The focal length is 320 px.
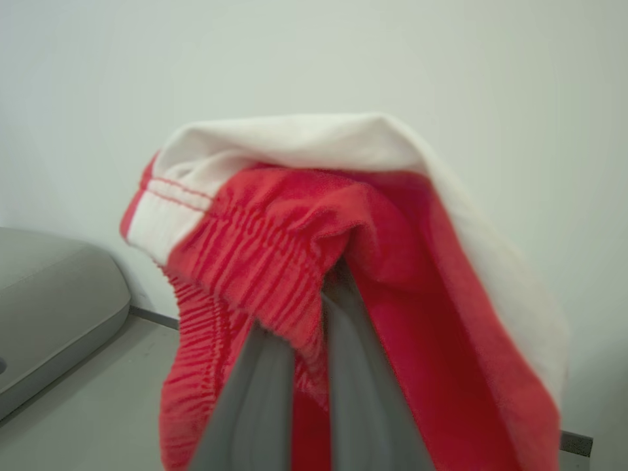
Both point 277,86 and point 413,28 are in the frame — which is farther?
point 277,86

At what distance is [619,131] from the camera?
0.329m

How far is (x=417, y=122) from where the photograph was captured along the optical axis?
1.389ft

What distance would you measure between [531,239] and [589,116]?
5.86 inches

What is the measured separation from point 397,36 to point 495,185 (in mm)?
215

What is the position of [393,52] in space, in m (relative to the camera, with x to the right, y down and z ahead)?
(0.097, -0.223, 0.400)

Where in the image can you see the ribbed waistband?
(244, 261)

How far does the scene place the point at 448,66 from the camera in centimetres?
37.9

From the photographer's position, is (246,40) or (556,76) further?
(246,40)

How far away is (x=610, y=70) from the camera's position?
31.3 cm

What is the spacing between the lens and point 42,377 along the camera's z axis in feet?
2.579

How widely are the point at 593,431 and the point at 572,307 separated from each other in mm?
221

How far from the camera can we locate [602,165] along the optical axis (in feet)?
1.140

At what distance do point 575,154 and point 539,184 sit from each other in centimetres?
4.5

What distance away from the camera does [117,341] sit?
3.117ft

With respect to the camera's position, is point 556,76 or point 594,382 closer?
point 556,76

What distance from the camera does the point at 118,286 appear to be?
0.922m

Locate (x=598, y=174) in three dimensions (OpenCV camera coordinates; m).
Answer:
(0.300, -0.064, 0.353)
